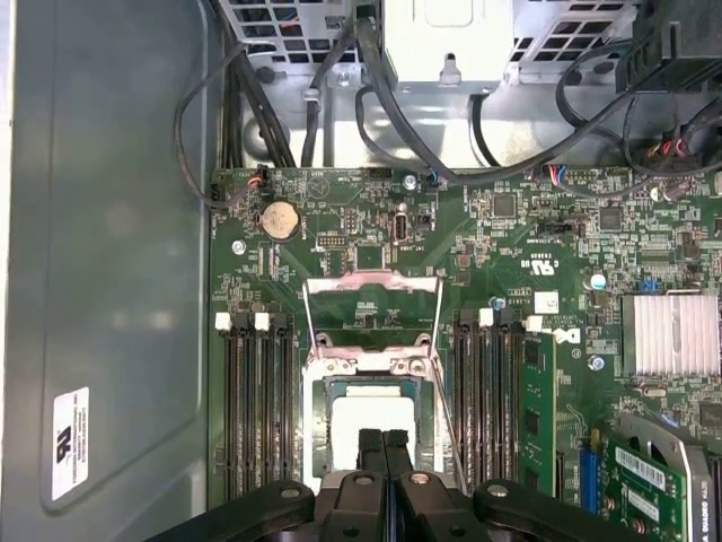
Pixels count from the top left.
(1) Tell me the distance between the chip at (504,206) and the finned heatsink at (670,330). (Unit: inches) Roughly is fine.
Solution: ~4 inches.
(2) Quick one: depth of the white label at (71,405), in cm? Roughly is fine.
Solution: ~14 centimetres.
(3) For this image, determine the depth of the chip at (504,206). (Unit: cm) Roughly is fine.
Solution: ~25 centimetres.
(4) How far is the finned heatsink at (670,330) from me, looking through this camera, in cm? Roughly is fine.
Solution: ~23 centimetres.
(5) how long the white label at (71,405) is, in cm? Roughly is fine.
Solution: ~3 centimetres.
